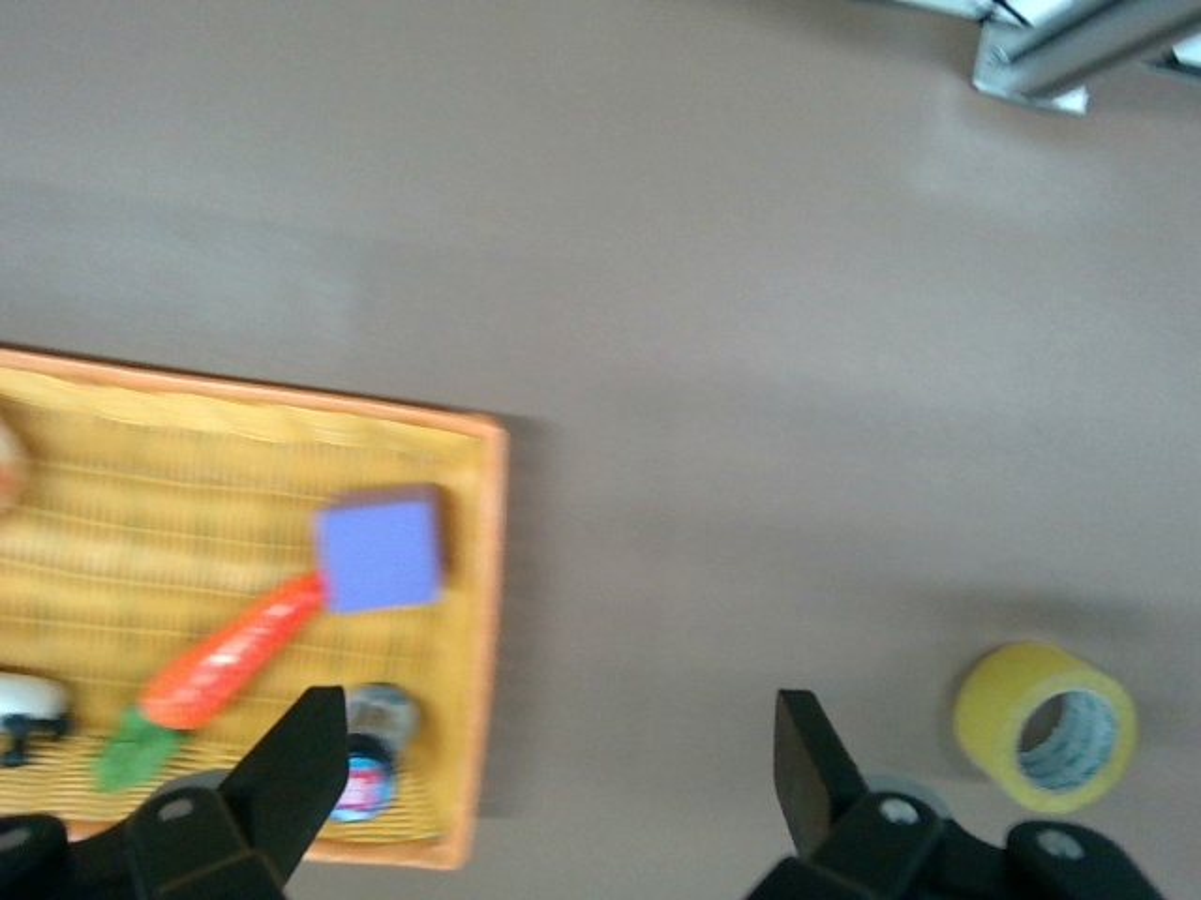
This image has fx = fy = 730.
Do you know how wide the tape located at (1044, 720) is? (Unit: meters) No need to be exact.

0.12

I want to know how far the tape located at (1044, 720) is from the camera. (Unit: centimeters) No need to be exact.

56

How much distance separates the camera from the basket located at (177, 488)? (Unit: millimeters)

455

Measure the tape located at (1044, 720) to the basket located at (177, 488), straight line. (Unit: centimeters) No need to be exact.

65

